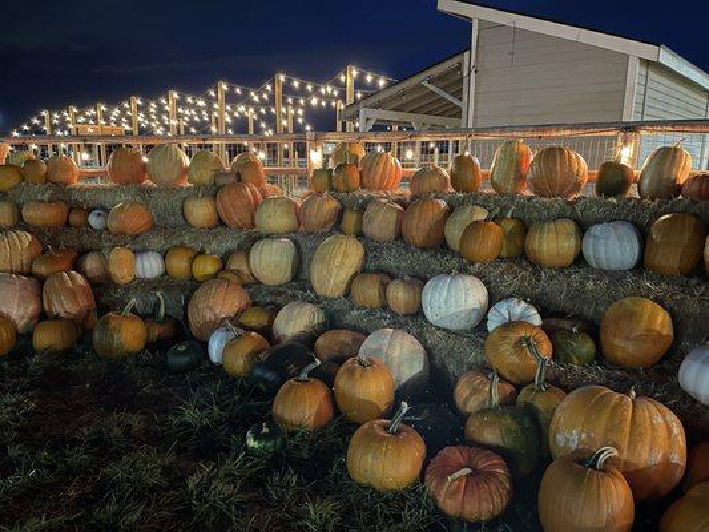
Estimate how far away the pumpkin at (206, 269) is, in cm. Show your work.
Edges: (191, 267), (222, 267)
True span: about 30.6 cm
Span in pixels = 222 - 191 = 31 px
Focal length: about 470 px
Distance = focal length * true span / span in pixels = 470 * 30.6 / 31 = 463.9 cm
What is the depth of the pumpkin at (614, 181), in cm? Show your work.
Edges: (595, 179), (633, 179)
True span: about 29.3 cm
Span in pixels = 633 - 595 = 38 px
Distance = focal length * true span / span in pixels = 470 * 29.3 / 38 = 362.4 cm
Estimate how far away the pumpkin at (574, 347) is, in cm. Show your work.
Edges: (553, 347), (596, 347)
True span: about 24.3 cm
Span in pixels = 596 - 553 = 43 px
Distance = focal length * true span / span in pixels = 470 * 24.3 / 43 = 265.6 cm
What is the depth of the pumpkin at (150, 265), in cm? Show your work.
Edges: (135, 265), (165, 265)
True span: about 29.8 cm
Span in pixels = 165 - 135 = 30 px
Distance = focal length * true span / span in pixels = 470 * 29.8 / 30 = 466.9 cm
